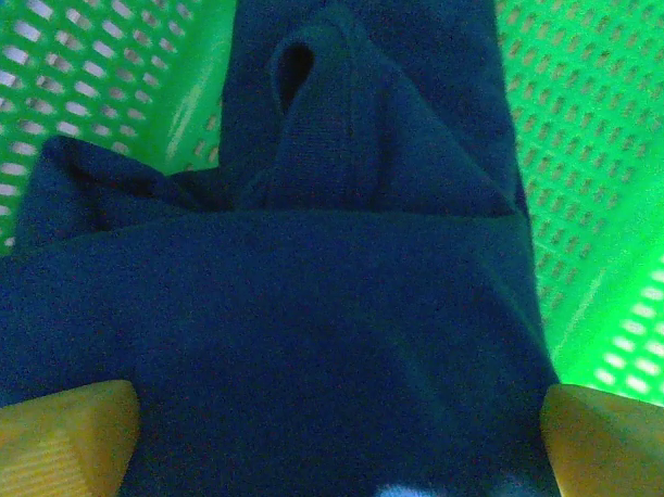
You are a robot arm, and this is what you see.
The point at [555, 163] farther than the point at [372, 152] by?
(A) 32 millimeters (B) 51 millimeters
B
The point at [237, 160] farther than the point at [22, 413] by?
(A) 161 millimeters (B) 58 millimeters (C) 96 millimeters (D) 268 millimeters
C
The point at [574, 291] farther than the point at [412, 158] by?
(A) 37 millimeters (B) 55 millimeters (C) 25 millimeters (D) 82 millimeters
B
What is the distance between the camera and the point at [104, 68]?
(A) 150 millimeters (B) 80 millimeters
A
